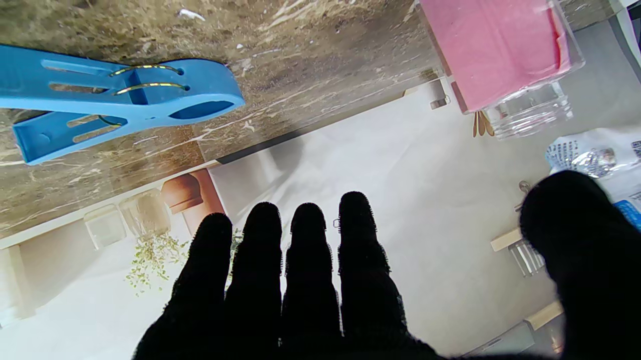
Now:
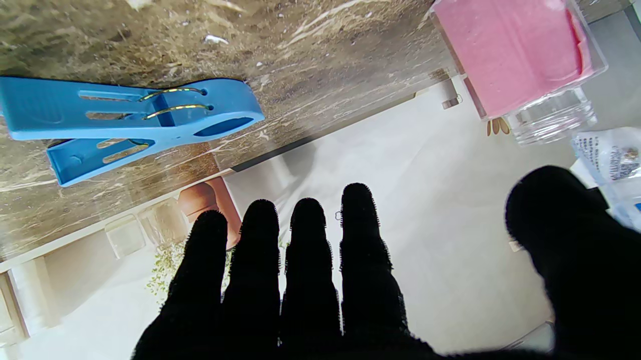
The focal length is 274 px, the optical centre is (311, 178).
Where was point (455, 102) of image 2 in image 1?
[443, 102]
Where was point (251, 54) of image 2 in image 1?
[230, 35]
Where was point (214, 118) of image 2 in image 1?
[190, 99]
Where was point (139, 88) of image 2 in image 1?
[111, 63]
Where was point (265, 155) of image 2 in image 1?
[251, 148]
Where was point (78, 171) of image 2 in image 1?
[46, 149]
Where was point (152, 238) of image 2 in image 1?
[134, 229]
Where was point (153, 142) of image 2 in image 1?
[125, 121]
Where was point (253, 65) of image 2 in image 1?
[233, 47]
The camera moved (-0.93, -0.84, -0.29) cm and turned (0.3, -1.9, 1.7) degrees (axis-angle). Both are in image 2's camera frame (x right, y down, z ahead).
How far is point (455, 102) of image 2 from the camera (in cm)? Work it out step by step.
Match in image 1: (443, 102)
Lens distortion: small
With the camera's turn undone = (443, 102) rotated by (-0.3, 1.9, -1.7) degrees = (452, 98)
Parallax in y = 98 - 102 = -4 px, too small to triangulate
Depth by eye ≈ 71.8 cm
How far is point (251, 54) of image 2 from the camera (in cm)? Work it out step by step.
Match in image 1: (230, 35)
Lens distortion: small
With the camera's turn undone = (230, 35) rotated by (-0.3, 1.9, -1.7) degrees = (236, 40)
Parallax in x = 236 - 251 = -15 px
Pixels from centre = 236 - 311 = -75 px
Depth = (focal length * move right - pixels from centre * move ahead) / parallax = (274 * (-0.93) - (-75) * (-0.29)) / (-15) = (-254.82 - 21.75) / (-15) = -276.57 / (-15) = 18.4 cm
